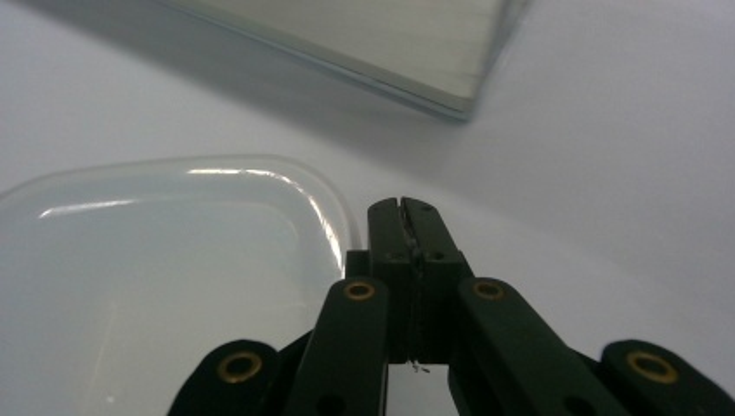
Operator: How far away from the viewer does the point at column 80, row 77 sit?
A: 13.9 cm B: 22.1 cm
Robot: B
Operator: The point at column 115, row 331 — depth?
A: 7.8 cm B: 60.9 cm C: 15.5 cm D: 30.7 cm
Robot: C
Operator: Looking at this photo, what's the depth of the point at column 240, row 191?
A: 9.9 cm B: 18.3 cm
Robot: B
